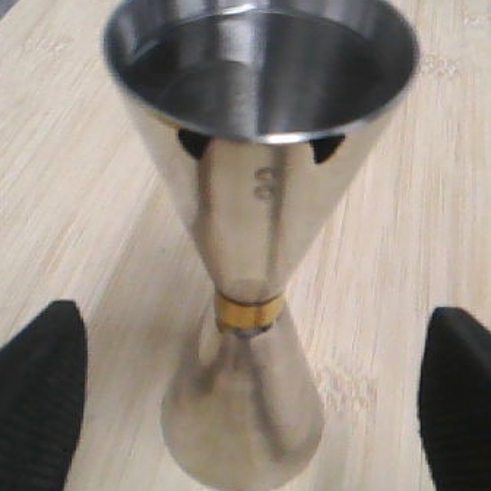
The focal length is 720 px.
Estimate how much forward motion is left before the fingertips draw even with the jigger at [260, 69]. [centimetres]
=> approximately 1.9 cm
